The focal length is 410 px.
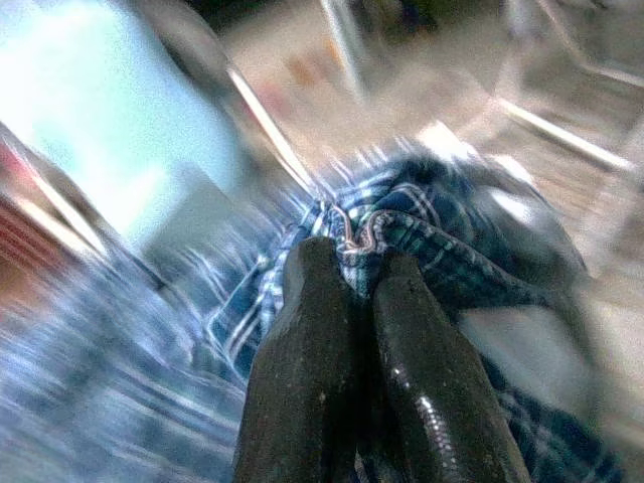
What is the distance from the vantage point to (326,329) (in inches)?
2.46

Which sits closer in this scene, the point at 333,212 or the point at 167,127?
the point at 333,212

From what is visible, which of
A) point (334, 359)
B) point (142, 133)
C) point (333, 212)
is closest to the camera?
point (334, 359)

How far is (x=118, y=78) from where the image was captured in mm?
702

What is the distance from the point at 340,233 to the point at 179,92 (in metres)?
0.745

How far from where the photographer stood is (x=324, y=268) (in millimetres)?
75

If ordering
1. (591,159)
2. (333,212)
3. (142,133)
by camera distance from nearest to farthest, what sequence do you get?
(333,212) → (142,133) → (591,159)

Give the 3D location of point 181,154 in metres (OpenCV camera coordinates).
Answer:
(-0.258, -0.152, 0.735)

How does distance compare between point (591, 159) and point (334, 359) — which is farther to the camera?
point (591, 159)

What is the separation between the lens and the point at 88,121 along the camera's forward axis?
2.317 feet

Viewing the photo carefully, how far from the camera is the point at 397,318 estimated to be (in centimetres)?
6.6

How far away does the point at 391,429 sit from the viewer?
2.55 inches

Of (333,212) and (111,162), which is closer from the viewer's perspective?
(333,212)

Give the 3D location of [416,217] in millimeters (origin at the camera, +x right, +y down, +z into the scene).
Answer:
(23, -5, 102)

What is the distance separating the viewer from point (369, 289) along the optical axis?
0.075 meters

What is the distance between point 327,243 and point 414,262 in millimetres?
18

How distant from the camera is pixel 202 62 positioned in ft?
2.566

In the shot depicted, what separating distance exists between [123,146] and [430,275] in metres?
0.743

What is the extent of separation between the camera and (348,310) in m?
0.067

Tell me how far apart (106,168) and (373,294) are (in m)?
0.775

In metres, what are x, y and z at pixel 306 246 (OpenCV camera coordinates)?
(-0.004, 0.002, 0.082)

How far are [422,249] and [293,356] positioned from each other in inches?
2.10
